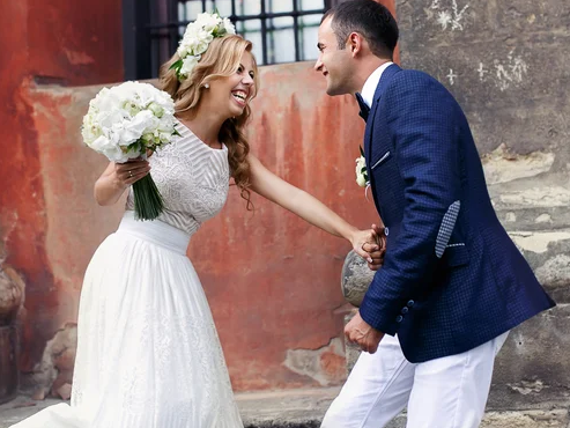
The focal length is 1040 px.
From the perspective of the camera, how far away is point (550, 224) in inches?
178

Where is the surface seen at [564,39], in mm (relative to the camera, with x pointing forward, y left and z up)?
(4629, -1254, 780)

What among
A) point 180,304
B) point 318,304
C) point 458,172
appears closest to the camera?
point 458,172

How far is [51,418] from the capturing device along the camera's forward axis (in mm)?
3963

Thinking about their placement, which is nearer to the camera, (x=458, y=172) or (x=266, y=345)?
(x=458, y=172)

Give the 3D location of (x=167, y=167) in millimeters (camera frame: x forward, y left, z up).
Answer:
(4102, 464, 184)

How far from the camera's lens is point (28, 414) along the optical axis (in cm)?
545

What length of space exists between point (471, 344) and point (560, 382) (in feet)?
4.89

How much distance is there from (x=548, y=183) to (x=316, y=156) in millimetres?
1445

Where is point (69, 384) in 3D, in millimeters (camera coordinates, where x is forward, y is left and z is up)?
(5813, 1199, -951)

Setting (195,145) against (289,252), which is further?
(289,252)

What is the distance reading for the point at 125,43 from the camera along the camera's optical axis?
648 cm

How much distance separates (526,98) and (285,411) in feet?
6.03

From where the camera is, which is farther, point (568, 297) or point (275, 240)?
point (275, 240)

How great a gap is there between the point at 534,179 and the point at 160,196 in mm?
1696

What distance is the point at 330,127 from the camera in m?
5.61

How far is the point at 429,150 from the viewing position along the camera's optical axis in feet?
9.70

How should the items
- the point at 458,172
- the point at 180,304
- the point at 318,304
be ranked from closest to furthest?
the point at 458,172, the point at 180,304, the point at 318,304

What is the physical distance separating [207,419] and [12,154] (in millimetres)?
2698

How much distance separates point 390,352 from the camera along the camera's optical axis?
3.38 m

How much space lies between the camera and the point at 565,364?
4.33m

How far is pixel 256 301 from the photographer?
18.5 ft

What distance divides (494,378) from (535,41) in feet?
4.99
